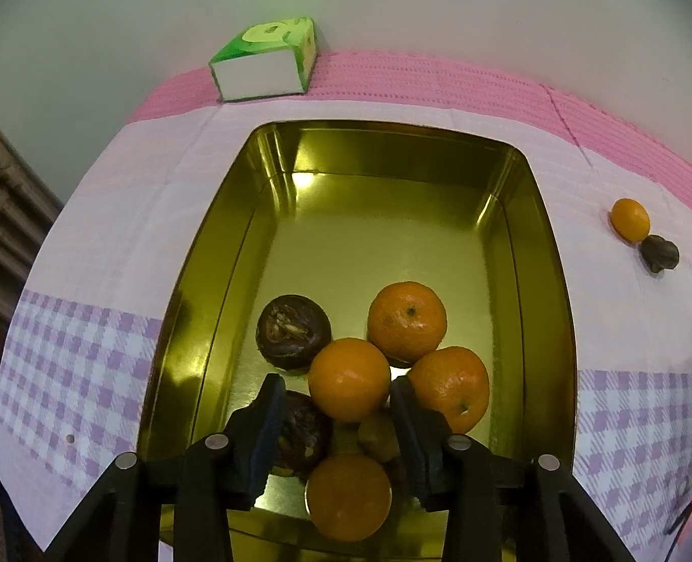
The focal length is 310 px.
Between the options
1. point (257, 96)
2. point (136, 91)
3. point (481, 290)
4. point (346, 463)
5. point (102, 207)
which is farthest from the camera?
point (136, 91)

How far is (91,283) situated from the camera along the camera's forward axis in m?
0.184

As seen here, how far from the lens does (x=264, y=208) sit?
20.1cm

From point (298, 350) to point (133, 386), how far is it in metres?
0.111

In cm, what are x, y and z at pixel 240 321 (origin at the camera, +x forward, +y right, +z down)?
(16.6, -5.9, 2.2)

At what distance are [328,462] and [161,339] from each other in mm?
87

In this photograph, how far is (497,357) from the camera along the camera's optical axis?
15.2 cm

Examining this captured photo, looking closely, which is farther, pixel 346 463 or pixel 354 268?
pixel 354 268

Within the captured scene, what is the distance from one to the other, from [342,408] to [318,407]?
1.5cm

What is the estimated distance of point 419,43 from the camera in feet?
1.032

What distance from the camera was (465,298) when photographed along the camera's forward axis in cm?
16.9

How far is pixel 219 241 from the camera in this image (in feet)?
0.518

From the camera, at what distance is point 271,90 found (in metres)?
0.282

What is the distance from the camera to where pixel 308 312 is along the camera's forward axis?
0.479 feet

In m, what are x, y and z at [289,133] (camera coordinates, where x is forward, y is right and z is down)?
(0.186, -0.036, -0.097)

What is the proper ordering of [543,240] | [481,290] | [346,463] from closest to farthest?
1. [346,463]
2. [543,240]
3. [481,290]

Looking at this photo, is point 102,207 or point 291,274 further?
point 102,207

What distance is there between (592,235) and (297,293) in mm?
232

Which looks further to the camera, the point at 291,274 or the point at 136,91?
the point at 136,91

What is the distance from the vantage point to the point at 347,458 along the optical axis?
112 millimetres

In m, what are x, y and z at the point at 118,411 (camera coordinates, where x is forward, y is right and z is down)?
(0.140, -0.138, 0.078)

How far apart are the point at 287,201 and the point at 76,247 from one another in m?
0.205

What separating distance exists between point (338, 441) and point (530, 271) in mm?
137
